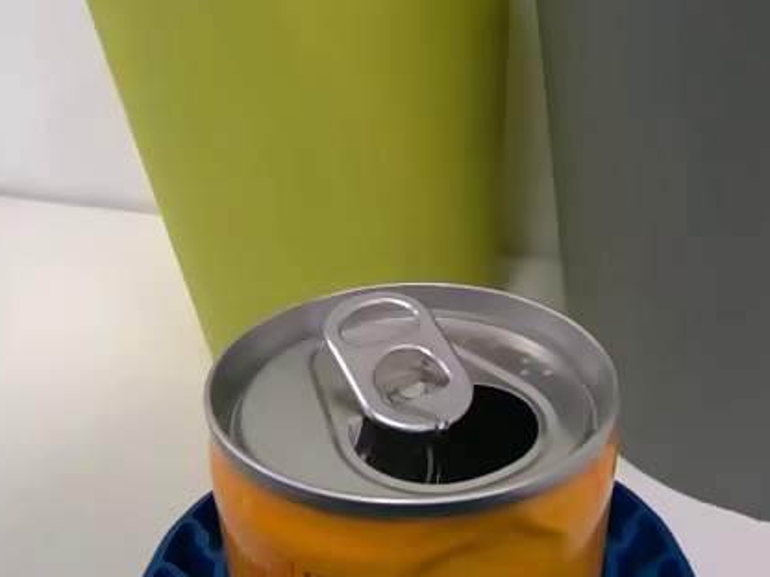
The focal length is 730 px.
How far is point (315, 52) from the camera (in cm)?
26.0
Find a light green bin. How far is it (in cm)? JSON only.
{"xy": [291, 71], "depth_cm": 26.3}
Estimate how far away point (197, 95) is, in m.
0.273
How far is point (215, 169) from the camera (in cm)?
28.9
